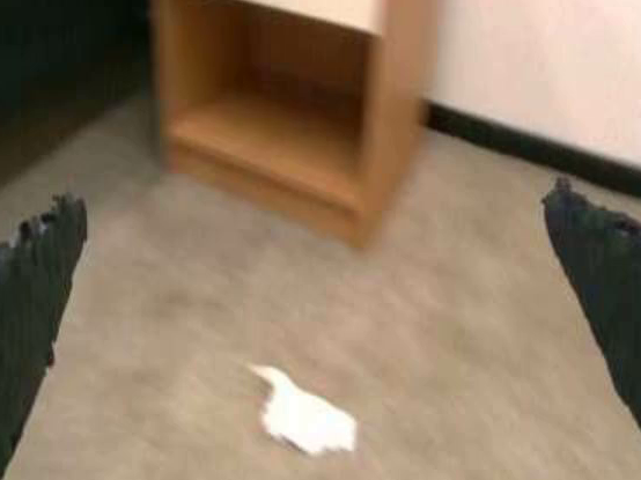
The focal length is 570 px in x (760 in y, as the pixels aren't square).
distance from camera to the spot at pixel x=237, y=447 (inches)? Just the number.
26.3
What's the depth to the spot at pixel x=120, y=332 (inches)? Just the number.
30.3
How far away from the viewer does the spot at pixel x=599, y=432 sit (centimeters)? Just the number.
73.3
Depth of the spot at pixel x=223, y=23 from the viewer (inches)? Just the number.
42.9
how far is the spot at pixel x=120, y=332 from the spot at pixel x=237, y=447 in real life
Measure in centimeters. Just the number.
22.5
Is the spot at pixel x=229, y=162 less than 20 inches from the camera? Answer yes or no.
no
